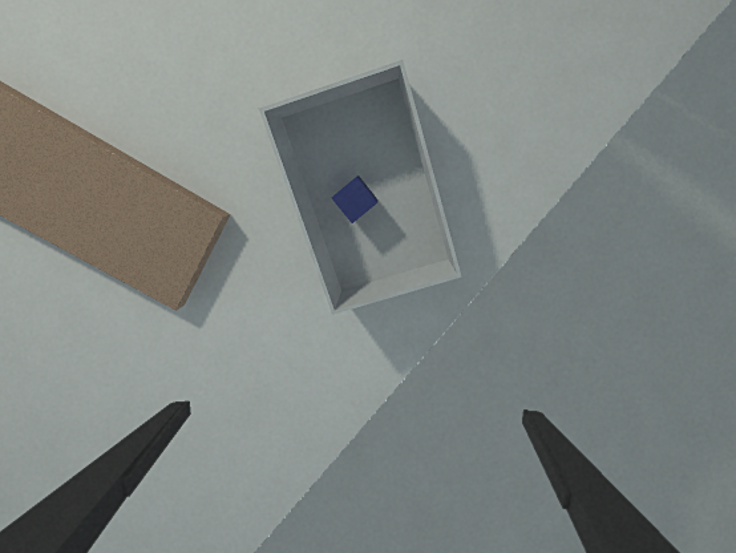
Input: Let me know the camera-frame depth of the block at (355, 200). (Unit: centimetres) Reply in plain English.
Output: Looking through the camera, the block at (355, 200) is about 43.6 cm away.
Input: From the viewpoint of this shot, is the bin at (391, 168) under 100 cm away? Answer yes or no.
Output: Yes
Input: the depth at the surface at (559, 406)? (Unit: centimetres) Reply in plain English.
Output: Measured from the camera, the surface at (559, 406) is 133.8 cm away.
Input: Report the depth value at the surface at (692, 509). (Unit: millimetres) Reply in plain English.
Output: Seen from the camera, the surface at (692, 509) lies at a depth of 1407 mm.
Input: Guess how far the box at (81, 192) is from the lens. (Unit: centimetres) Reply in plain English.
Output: In this image, the depth of the box at (81, 192) is roughly 45.8 cm.
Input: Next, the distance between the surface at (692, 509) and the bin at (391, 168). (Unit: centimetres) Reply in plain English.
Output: The Euclidean distance from the surface at (692, 509) to the bin at (391, 168) measures 161.6 cm.
